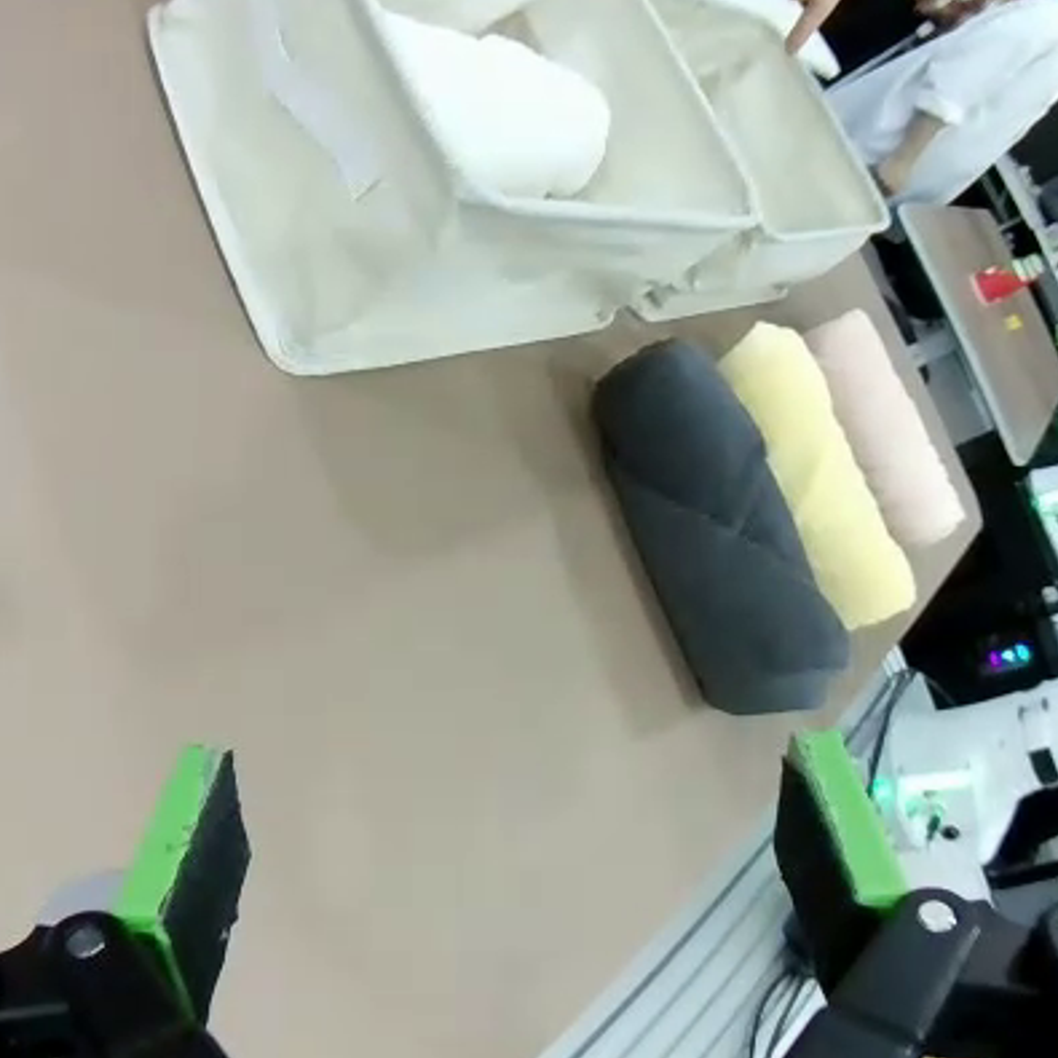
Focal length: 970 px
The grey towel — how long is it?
214mm
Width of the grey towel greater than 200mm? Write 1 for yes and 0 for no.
0
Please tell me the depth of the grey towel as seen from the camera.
518mm
